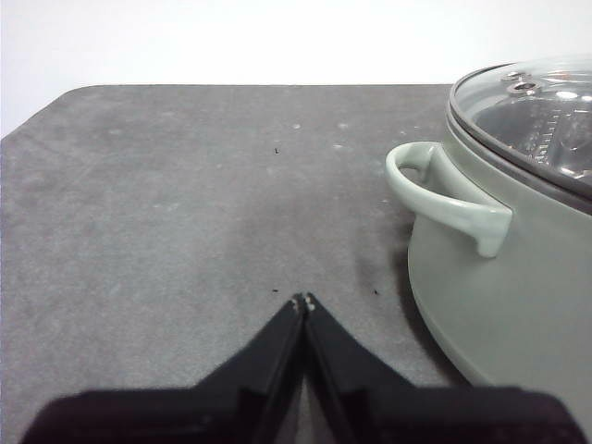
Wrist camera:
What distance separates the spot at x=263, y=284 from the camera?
I'd estimate 0.314 m.

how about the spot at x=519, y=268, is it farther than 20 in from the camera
Nope

